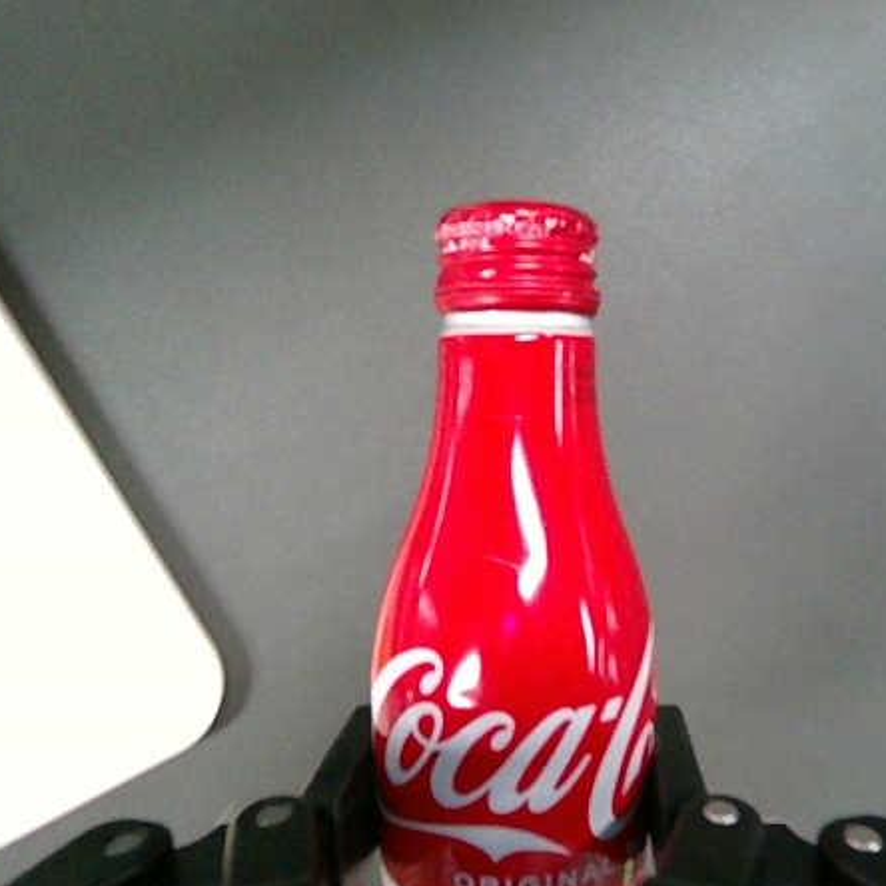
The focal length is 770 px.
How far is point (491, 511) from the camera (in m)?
0.12
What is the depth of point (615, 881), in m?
0.13
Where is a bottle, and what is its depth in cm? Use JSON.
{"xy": [513, 643], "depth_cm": 11.7}
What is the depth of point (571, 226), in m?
0.12
